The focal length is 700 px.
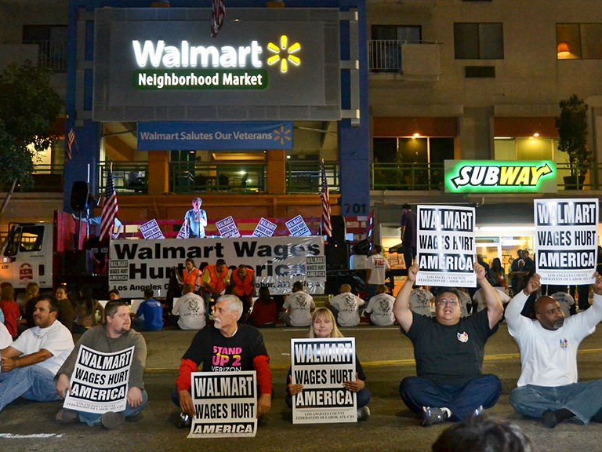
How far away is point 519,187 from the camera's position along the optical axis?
25698mm

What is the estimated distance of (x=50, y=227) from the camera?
20.0 metres

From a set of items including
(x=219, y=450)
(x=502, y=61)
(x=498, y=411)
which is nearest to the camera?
(x=219, y=450)

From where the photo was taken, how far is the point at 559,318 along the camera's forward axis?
6.78 meters

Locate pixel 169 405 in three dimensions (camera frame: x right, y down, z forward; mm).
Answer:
(-1526, 2083, 8164)

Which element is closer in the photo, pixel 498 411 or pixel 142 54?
pixel 498 411

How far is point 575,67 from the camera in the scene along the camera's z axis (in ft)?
93.2

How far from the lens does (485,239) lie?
1024 inches

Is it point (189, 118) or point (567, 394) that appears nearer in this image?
point (567, 394)

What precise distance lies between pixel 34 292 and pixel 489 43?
21369 millimetres

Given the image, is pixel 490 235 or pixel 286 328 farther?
pixel 490 235

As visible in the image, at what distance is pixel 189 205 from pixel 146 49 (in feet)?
18.1

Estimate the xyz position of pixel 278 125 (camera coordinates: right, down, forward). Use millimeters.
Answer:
(-728, -3289, 22872)

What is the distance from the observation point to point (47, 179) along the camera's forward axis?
2790cm

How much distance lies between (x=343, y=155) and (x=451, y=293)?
16367 millimetres

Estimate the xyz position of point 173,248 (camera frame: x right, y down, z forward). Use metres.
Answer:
(-3.44, 0.60, 18.97)

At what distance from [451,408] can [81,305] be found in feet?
29.5

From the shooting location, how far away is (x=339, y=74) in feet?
74.0

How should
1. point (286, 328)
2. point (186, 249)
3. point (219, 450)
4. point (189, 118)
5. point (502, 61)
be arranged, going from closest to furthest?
point (219, 450) < point (286, 328) < point (186, 249) < point (189, 118) < point (502, 61)

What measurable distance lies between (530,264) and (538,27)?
48.5ft

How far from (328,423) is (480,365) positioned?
1.66 m

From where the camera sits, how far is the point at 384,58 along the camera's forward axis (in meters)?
27.8

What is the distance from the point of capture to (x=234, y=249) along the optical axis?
1908 cm
